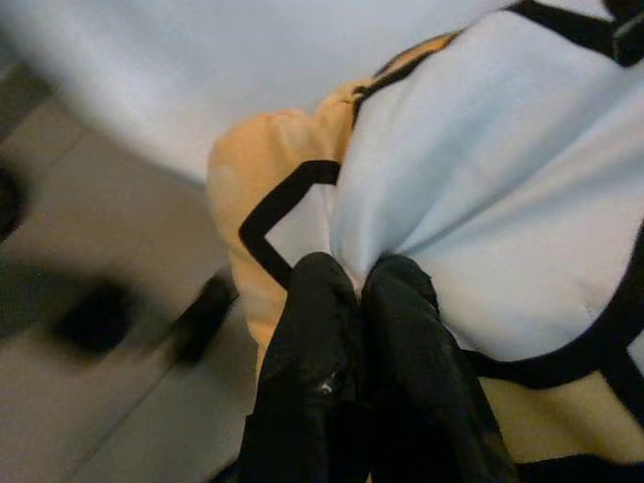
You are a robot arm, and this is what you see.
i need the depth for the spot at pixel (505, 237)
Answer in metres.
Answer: 0.093
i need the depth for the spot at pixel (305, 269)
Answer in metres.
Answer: 0.091
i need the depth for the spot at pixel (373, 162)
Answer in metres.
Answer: 0.093
